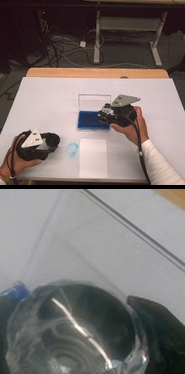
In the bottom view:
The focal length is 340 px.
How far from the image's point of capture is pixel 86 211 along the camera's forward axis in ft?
0.698

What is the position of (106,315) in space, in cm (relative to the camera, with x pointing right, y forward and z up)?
(0.3, 8.5, -0.9)

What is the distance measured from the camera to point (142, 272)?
0.645ft

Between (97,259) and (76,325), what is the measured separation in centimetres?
13.2

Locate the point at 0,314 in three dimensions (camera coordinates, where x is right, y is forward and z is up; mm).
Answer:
(-25, 89, -9)

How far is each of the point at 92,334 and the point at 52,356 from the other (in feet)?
0.036

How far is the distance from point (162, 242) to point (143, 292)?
16.0 centimetres

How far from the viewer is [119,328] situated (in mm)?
84

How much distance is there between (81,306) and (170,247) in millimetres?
274

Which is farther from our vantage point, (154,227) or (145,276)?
(154,227)

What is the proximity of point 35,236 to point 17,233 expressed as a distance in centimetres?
1.6

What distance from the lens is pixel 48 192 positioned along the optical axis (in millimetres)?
371

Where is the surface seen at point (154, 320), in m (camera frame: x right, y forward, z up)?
(0.016, 0.090, -0.010)

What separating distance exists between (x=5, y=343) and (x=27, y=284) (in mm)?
193

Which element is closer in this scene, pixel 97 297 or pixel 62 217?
pixel 97 297

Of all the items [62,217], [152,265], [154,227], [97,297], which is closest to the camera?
[97,297]

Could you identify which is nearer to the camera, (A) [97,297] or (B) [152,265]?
(A) [97,297]

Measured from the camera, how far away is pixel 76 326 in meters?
0.083

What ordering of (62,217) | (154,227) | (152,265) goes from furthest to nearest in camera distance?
(154,227) → (62,217) → (152,265)

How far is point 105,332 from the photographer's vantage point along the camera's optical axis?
0.272 ft

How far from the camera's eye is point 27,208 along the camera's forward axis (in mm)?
343

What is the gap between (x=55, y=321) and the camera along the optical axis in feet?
0.273

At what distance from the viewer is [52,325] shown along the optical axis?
8.3 cm
